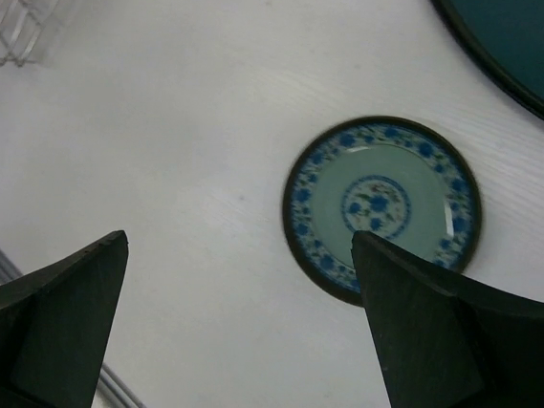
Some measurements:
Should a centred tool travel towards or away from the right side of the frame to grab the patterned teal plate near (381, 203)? towards
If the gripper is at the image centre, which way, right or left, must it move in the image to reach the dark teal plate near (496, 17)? right
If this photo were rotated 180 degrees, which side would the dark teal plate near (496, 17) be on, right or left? left
